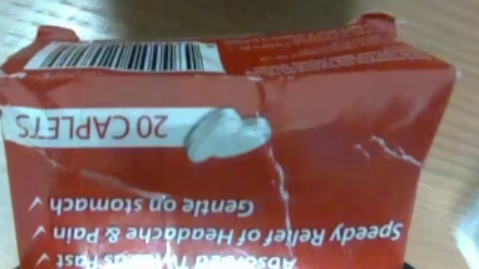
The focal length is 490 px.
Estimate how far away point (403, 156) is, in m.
0.071
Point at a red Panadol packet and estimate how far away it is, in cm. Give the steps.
Location: (216, 156)
Edge pixels: (12, 201), (413, 197)
Apparent span = √((413 − 12)² + (201 − 197)²) = 401 px
Actual span ≈ 6.0 cm
Depth = focal length × actual span / apparent span = 490 × 6.0 / 401 = 7.3 cm
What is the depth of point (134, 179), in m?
0.069
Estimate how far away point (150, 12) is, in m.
0.140
